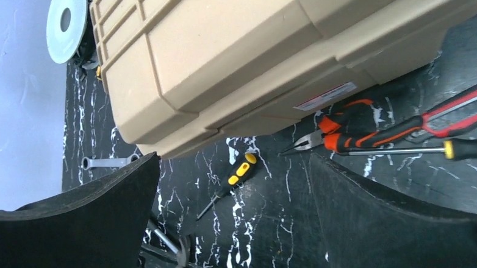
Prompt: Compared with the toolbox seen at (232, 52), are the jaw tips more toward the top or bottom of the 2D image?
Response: Bottom.

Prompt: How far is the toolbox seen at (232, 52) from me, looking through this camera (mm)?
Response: 136 mm.

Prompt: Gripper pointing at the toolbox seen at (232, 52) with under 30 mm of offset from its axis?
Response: No.

